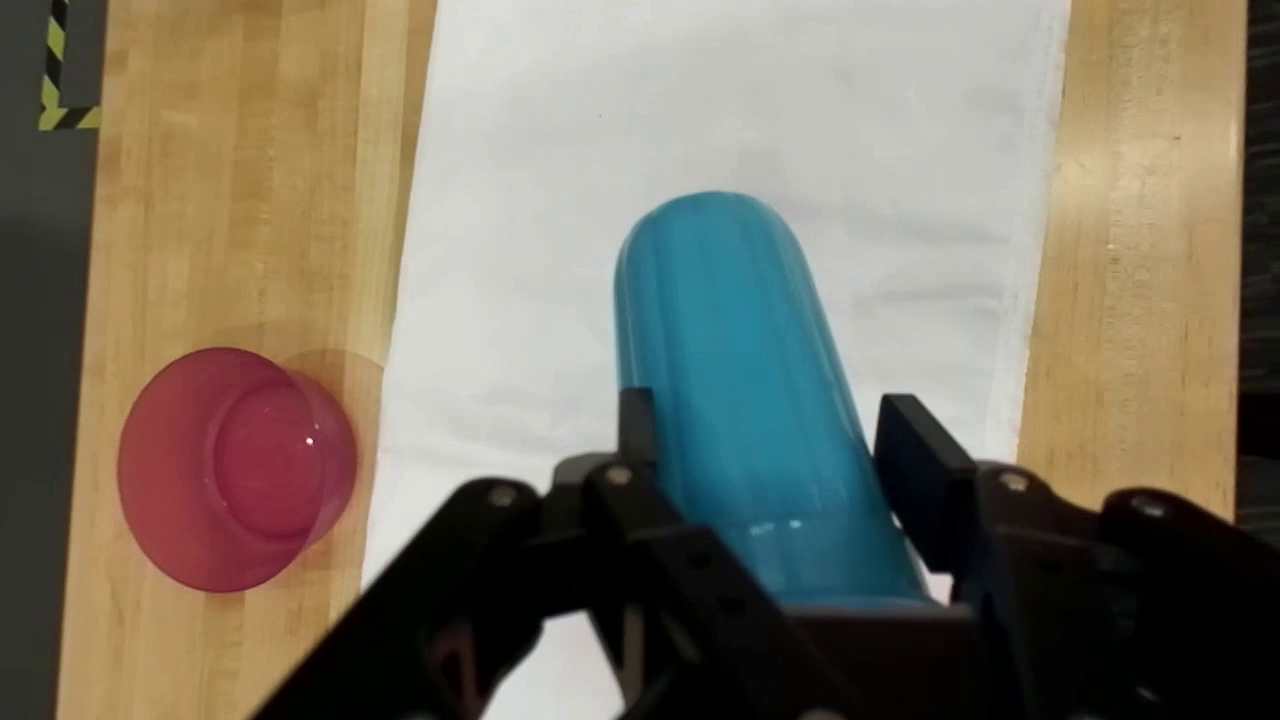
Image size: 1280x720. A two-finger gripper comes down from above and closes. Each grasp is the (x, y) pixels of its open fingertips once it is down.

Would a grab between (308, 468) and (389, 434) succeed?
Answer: Yes

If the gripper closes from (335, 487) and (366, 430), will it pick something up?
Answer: No

